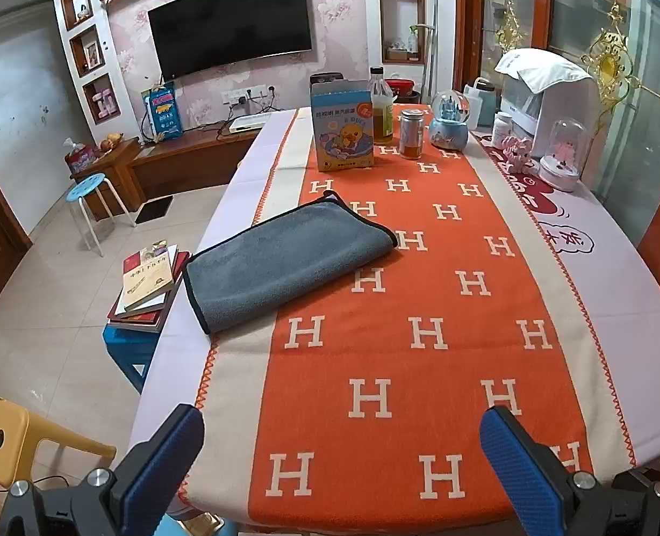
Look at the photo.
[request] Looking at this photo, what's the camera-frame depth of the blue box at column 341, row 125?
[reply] Roughly 63.1 cm from the viewpoint.
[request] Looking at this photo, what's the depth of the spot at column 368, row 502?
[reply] Roughly 25.1 cm from the viewpoint.
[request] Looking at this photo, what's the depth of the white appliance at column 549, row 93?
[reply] Roughly 58.8 cm from the viewpoint.
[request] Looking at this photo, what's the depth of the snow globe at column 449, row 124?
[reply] Roughly 71.8 cm from the viewpoint.
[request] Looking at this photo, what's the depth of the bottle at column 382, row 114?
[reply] Roughly 73.9 cm from the viewpoint.
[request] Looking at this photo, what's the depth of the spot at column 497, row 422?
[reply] Roughly 9.0 cm from the viewpoint.
